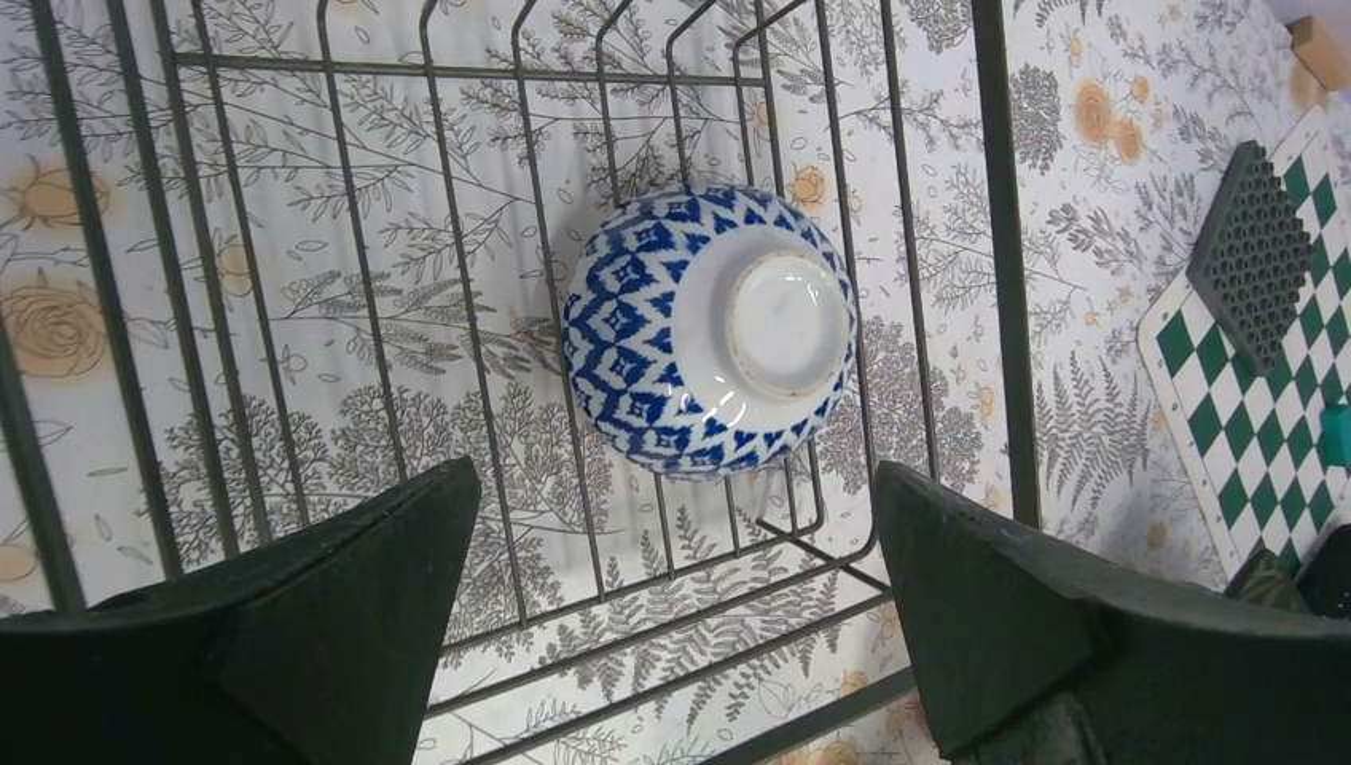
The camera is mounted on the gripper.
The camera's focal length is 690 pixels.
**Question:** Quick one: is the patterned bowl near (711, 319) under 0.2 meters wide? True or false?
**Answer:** true

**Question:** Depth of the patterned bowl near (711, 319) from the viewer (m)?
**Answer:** 0.216

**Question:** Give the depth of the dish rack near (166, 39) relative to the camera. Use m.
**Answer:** 0.206

